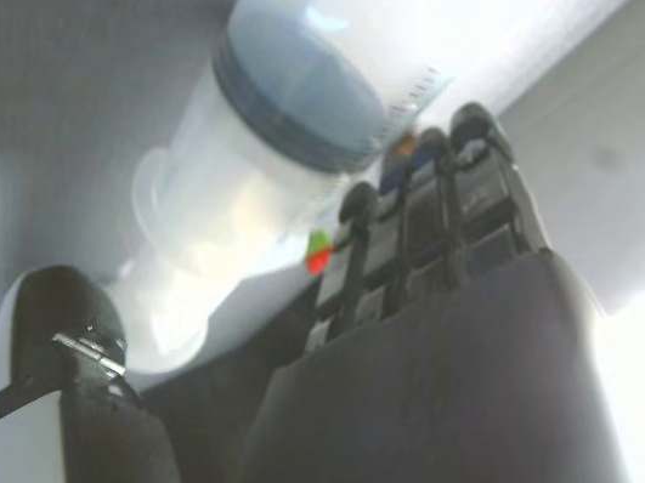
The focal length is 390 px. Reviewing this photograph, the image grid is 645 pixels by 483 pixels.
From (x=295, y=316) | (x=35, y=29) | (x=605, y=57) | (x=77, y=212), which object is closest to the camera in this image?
(x=35, y=29)

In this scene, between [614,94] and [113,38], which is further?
[614,94]

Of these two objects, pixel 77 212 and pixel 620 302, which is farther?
pixel 620 302

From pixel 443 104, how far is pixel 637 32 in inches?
10.68

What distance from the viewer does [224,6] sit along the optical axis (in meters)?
0.14

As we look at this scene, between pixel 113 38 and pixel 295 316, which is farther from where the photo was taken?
pixel 295 316

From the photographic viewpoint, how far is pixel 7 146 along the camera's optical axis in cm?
15.2

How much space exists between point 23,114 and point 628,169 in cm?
53.0

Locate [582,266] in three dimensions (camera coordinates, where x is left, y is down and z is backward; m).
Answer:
(-0.333, 0.032, -0.473)

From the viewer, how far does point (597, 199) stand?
44.2cm

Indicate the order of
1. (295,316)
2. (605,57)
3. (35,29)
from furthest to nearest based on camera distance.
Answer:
(295,316) → (605,57) → (35,29)

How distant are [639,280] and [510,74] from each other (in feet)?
1.07

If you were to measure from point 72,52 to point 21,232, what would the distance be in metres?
0.10

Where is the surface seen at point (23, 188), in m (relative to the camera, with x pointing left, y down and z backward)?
(0.121, -0.021, -0.172)

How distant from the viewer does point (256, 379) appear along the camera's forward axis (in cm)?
73.6

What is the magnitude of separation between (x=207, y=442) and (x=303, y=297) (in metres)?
0.29

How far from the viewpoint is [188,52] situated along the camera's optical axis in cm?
15.5

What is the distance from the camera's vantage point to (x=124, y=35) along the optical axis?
13.8 cm

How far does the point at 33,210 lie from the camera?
186mm

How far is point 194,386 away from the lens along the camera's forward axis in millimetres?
703

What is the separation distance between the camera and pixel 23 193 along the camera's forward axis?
17.4cm

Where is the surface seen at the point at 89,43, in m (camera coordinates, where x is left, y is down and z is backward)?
(0.074, -0.064, -0.134)

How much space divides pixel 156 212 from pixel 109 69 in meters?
0.05
